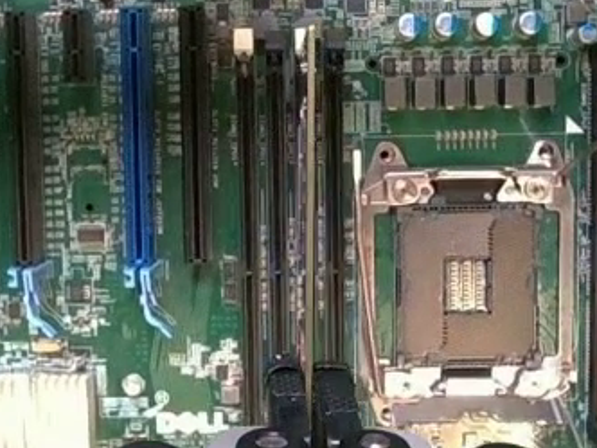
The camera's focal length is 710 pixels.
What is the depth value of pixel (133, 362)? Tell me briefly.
Looks like 260 millimeters.
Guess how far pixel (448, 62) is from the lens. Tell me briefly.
250 millimeters.
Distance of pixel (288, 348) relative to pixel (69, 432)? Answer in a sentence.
I'd say 85 millimeters.
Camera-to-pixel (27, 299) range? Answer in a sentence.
I'd say 241 millimeters.
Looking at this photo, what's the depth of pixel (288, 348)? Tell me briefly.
Roughly 259 millimeters from the viewpoint.
